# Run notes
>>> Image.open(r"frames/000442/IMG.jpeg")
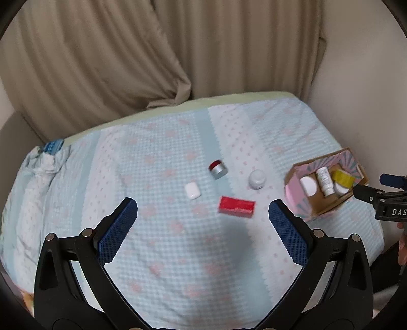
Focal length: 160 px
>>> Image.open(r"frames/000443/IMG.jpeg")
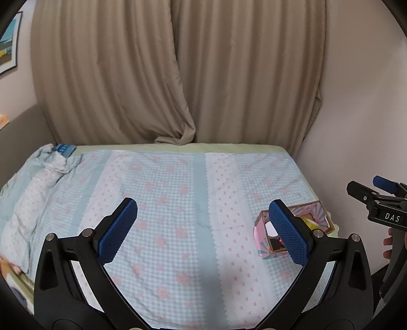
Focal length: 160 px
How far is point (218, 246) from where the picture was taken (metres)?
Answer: 0.544m
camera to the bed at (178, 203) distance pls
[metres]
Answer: 0.694m
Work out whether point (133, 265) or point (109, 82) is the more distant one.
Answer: Point (109, 82)
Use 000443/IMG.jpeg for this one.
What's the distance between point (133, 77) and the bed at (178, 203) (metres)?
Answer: 0.719m
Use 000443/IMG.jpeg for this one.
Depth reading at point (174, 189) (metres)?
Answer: 0.753m
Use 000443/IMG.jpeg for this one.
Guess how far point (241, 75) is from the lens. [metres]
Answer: 0.797m
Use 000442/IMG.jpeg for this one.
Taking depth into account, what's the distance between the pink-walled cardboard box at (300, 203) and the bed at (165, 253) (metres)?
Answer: 0.433m
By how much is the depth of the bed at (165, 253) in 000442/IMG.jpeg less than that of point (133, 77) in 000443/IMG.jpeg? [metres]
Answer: 0.331m
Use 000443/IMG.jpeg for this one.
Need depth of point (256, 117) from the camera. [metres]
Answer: 0.986m
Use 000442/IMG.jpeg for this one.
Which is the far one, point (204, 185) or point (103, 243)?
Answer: Point (204, 185)
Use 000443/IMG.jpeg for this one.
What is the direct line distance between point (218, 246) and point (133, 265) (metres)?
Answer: 0.337m
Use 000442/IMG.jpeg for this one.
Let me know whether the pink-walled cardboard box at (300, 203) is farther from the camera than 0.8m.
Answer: No
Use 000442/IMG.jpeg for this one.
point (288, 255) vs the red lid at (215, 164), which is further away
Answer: The red lid at (215, 164)
